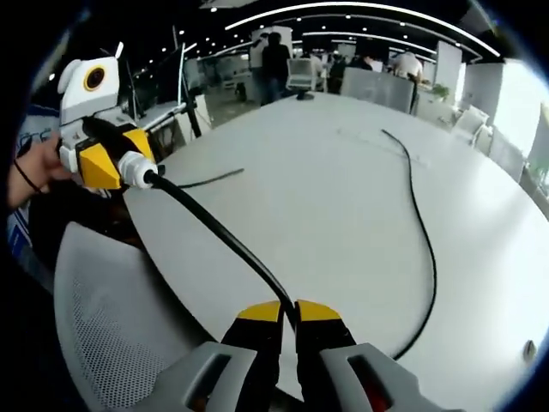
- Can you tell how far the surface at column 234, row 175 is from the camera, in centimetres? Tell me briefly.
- That's 39.7 centimetres.
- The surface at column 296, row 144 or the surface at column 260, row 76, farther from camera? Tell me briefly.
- The surface at column 260, row 76 is further.
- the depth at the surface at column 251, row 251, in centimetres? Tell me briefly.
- Approximately 26.5 centimetres.
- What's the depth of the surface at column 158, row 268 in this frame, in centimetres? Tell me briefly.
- Close to 24.8 centimetres.
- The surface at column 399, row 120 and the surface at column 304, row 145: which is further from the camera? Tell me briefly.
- The surface at column 399, row 120.
